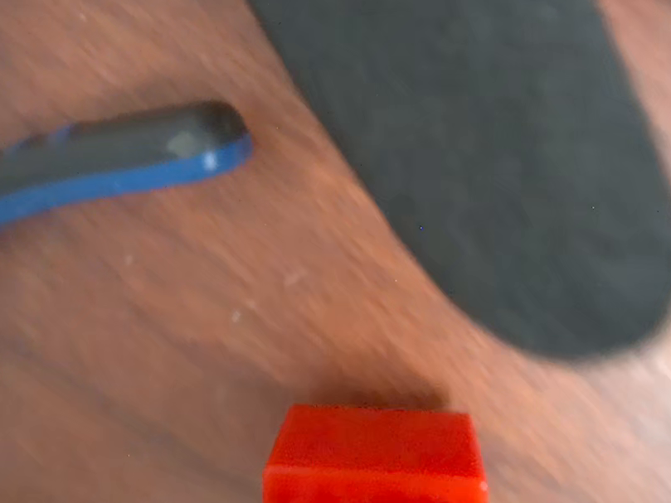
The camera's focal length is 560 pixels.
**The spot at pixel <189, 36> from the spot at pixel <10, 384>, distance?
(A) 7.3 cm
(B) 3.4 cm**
A

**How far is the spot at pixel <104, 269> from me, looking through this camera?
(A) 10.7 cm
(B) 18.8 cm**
A

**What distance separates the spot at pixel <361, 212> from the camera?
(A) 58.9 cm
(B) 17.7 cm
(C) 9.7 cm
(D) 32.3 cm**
C

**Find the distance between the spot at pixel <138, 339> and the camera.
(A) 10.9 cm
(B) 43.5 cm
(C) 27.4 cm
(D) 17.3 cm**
A

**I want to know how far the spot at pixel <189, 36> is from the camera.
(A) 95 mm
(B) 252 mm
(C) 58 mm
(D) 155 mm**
A

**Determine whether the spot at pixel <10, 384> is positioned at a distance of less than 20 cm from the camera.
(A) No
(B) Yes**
B

